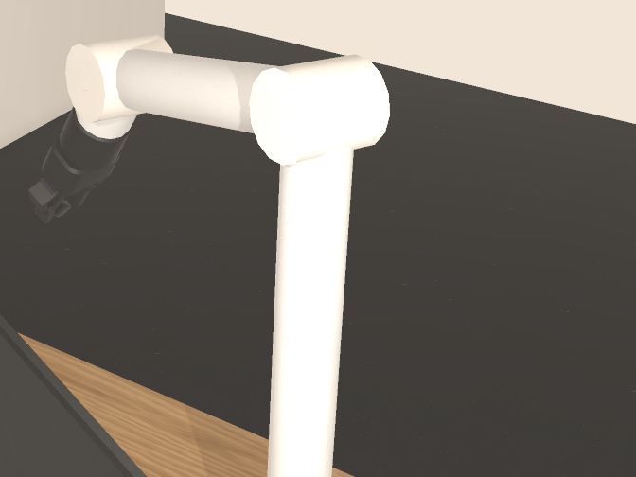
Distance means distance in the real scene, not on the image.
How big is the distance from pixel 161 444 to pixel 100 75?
0.567 m

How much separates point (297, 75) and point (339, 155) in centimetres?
8.2

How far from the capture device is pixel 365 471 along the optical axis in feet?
9.456

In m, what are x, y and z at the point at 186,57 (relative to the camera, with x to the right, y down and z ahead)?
(-0.128, -0.178, 1.157)

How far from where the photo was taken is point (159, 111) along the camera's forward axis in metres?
1.180

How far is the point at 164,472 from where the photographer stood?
1509 millimetres

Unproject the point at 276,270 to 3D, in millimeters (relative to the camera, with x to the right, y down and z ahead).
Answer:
(-38, 29, 1080)

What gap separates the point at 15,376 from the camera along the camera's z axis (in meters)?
1.015

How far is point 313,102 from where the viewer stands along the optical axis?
3.174 feet

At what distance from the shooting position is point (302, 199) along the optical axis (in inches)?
40.33

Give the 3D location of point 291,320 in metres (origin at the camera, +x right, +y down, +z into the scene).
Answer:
(-0.024, 0.075, 1.075)

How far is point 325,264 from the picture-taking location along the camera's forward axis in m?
1.050

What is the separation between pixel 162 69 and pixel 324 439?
15.47 inches

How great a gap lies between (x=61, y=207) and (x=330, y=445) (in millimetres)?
514

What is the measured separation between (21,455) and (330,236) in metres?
0.335

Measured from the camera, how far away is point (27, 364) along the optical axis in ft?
3.226

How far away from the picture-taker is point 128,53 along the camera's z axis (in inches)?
48.16
